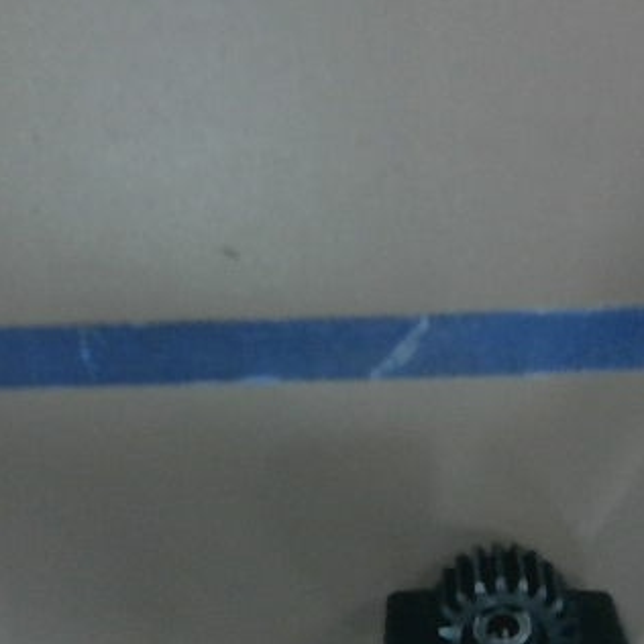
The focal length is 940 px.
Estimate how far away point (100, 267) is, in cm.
14.0
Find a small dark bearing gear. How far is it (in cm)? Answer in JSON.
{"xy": [508, 622], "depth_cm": 14.5}
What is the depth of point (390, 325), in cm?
14.2
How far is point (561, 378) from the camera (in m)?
0.14
